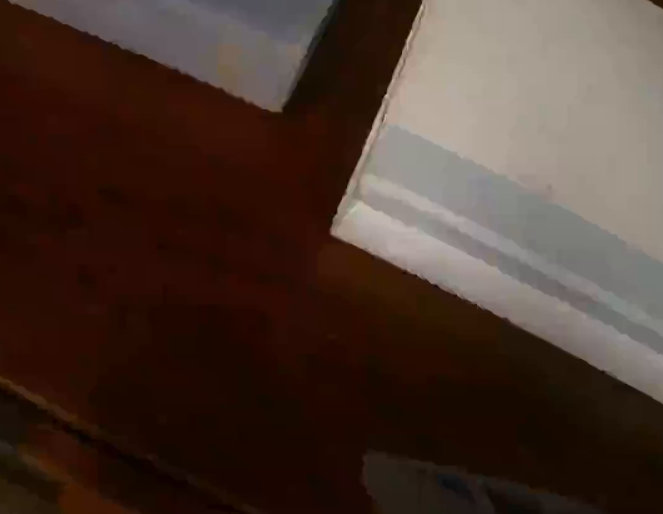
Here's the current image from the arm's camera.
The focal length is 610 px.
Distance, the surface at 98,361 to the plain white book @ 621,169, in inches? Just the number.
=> 7.6
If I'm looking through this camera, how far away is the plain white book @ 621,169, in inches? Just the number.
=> 9.2
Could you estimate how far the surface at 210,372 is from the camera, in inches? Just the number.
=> 6.6
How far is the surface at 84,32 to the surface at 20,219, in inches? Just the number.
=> 3.2
